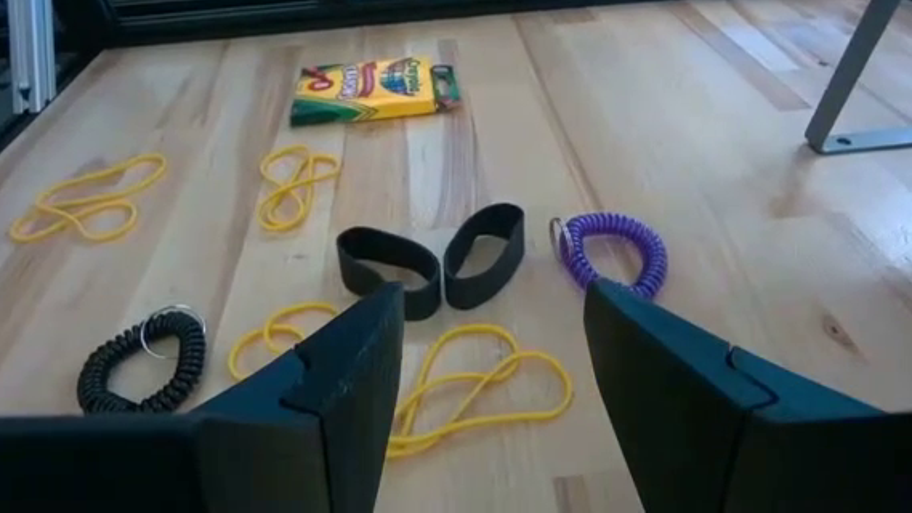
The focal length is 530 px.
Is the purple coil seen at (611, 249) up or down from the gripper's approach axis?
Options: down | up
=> down
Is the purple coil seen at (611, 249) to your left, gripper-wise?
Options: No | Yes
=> No
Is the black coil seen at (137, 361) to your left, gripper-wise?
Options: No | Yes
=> Yes
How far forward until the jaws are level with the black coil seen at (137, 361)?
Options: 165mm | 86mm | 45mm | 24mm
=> 86mm
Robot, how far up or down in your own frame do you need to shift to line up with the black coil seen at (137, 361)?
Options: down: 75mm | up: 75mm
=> down: 75mm
